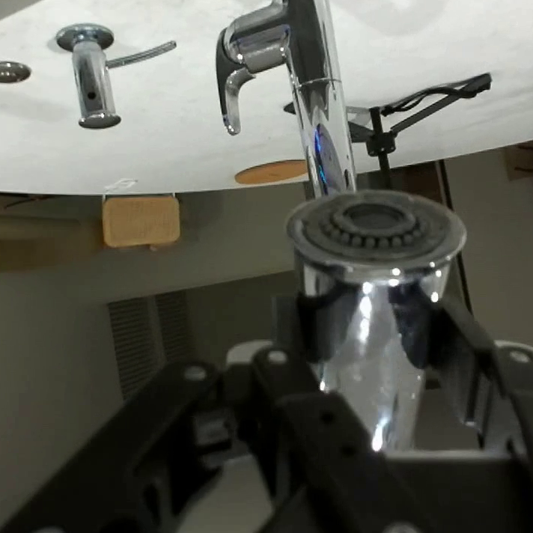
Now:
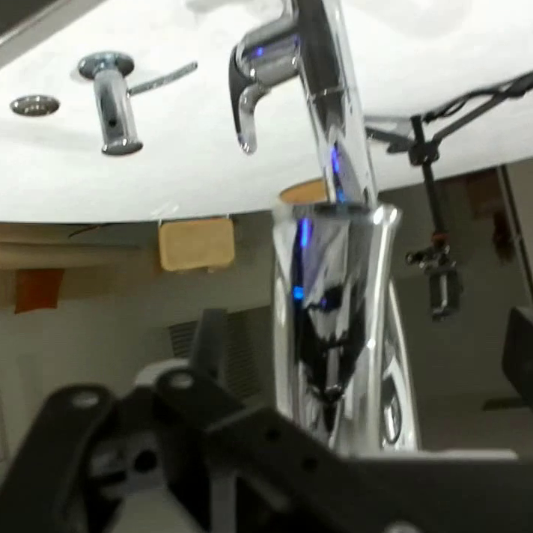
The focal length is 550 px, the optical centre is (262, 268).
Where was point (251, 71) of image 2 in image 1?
[238, 56]
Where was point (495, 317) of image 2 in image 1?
hidden
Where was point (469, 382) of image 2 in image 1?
hidden
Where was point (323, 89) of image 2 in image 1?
[309, 78]
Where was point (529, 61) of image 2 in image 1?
[483, 64]
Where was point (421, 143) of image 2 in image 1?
[378, 134]
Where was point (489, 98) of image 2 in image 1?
[444, 96]
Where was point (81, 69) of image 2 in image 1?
[59, 40]
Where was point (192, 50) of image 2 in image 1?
[173, 29]
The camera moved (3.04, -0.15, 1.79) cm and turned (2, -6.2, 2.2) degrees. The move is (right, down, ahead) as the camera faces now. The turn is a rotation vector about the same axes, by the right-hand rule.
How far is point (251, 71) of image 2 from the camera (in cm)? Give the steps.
Same point in image 1: (238, 56)
Lens distortion: small
Corrected for the turn = (238, 56) rotated by (-2, 6.2, -2.2) degrees = (290, 78)
Parallax in x = 290 - 251 = 39 px
Pixels from centre = 290 - 262 = 28 px
Depth = (focal length * move right - pixels from centre * move ahead) / parallax = (550 * 3.04 - 28 * 1.79) / 39 = (1672 - 50.12) / 39 = 1621.88 / 39 = 41.6 cm
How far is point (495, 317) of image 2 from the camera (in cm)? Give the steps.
Same point in image 1: hidden, so can't triangulate
Estimated depth ≈ 632.3 cm
